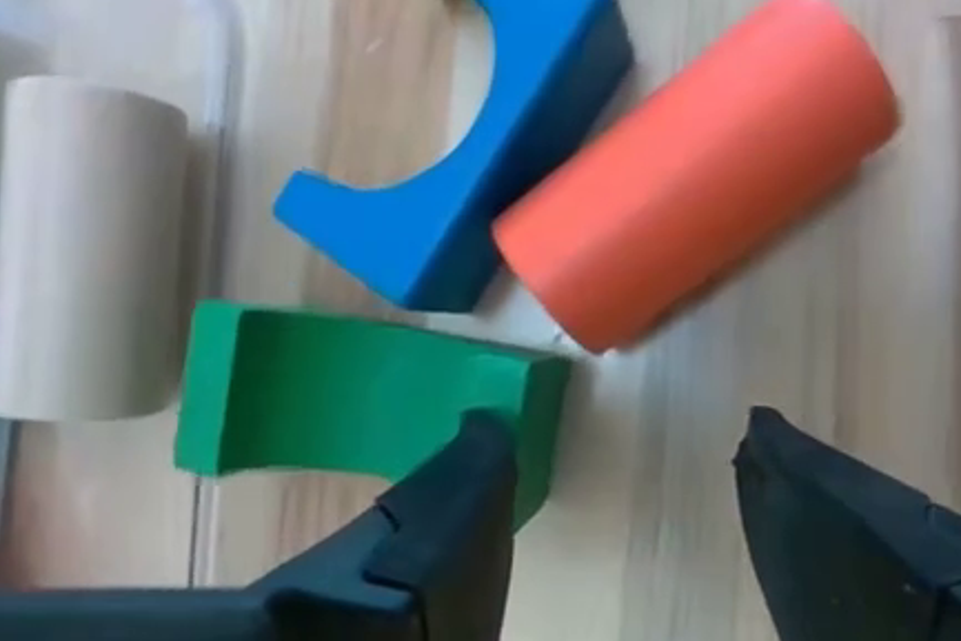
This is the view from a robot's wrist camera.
From the viewpoint of this photo, the orange cylinder near <755, 131> is 10.3 cm away.
In reality, the orange cylinder near <755, 131> is 2.8 cm wide.
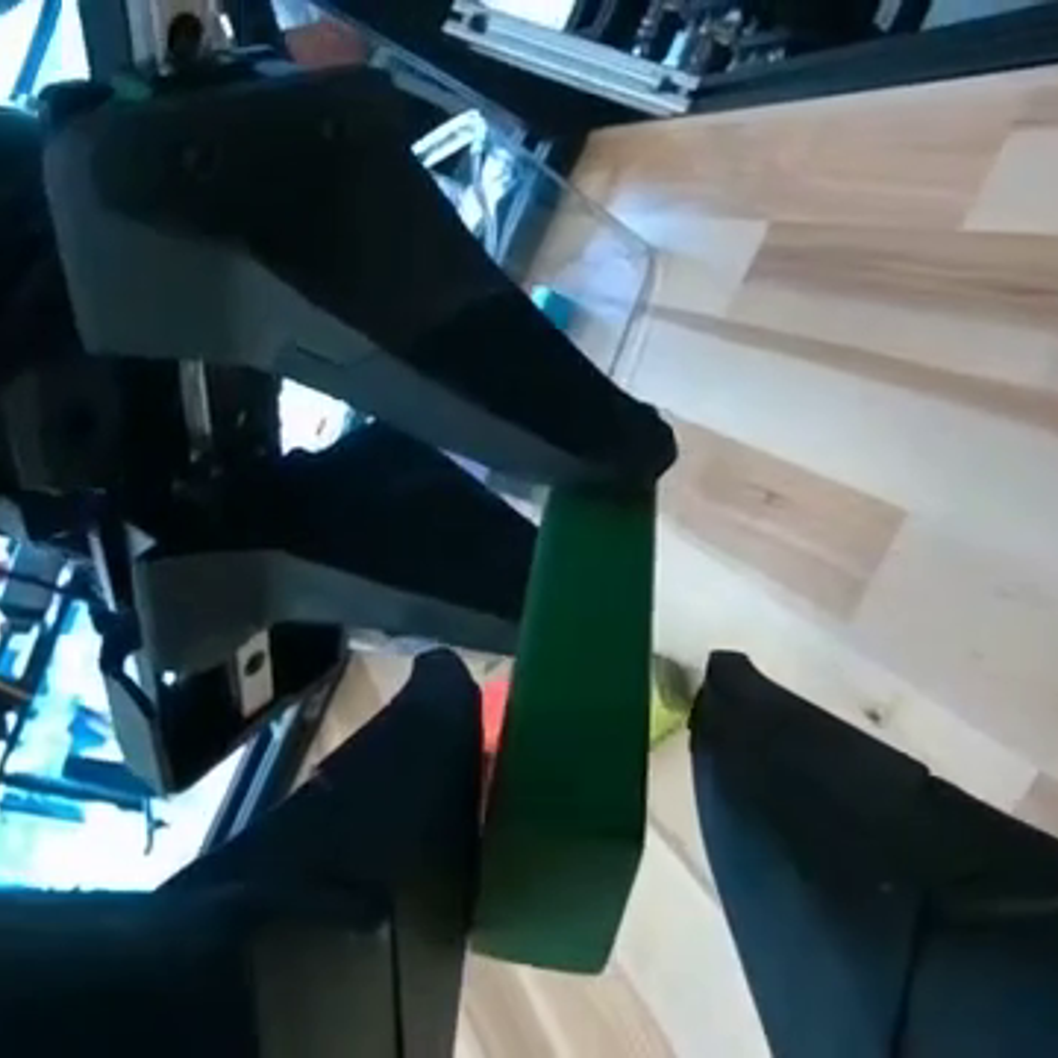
From the viewpoint of this photo, the green notched block is 8.7 cm away.
In reality, the green notched block is 1.4 cm wide.
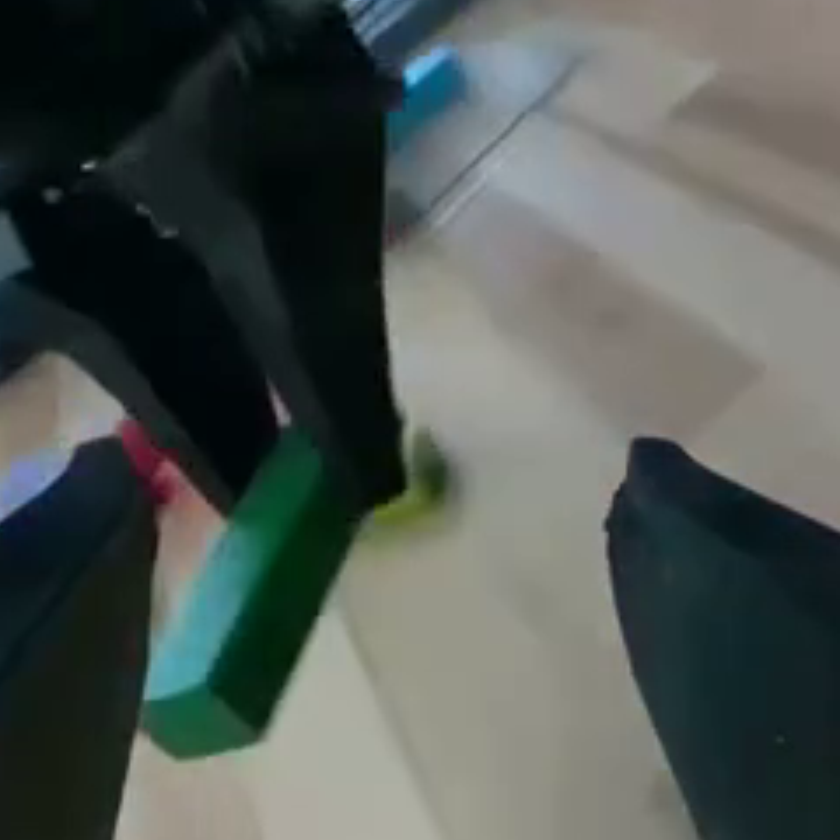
From the viewpoint of this photo, the green notched block is 18.5 cm away.
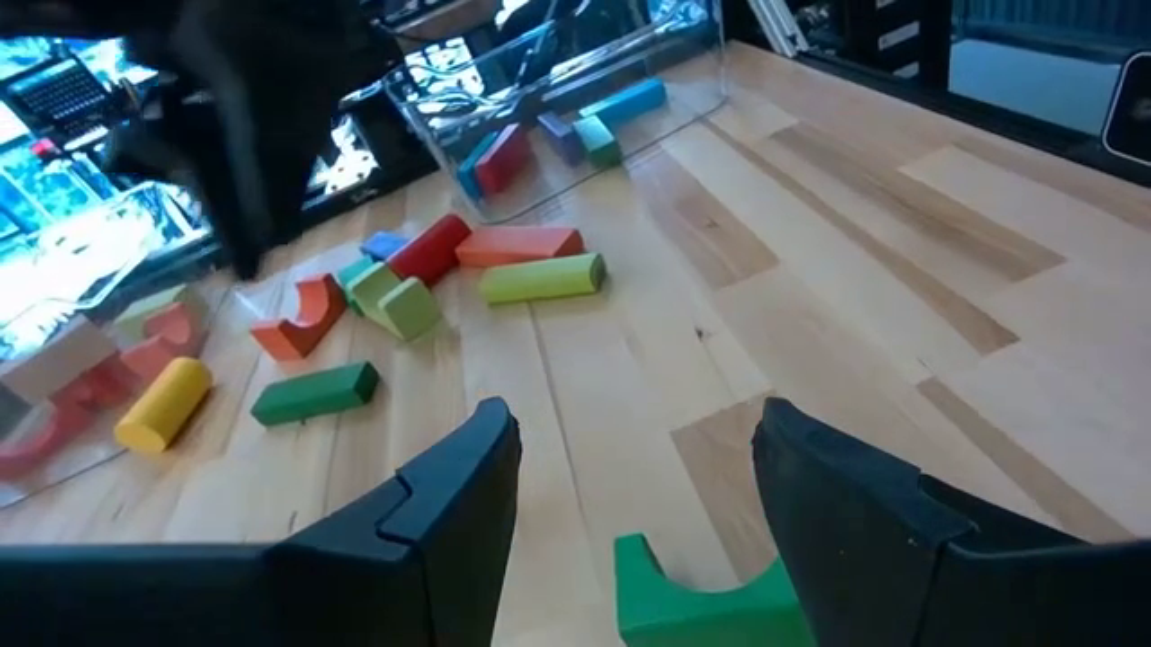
From the viewpoint of this photo, the blue block near <637, 99> is 44.2 cm away.
